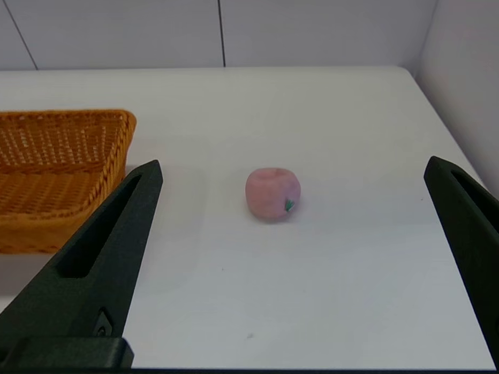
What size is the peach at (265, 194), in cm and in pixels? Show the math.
True size ≈ 6.0 cm
Endpoints: (246, 194), (300, 194)
Size in pixels = 300 - 246 = 54 px
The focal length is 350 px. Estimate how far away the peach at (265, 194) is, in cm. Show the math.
Distance from the camera = focal length × true size / size in pixels = 350 × 6.0 / 54 = 38.9 cm
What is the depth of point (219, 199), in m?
0.430
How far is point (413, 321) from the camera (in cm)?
31.0
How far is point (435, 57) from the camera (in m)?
0.631
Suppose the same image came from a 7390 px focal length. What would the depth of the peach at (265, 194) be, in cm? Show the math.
Distance from the camera = focal length × true size / size in pixels = 7390 × 6.0 / 54 = 821.1 cm
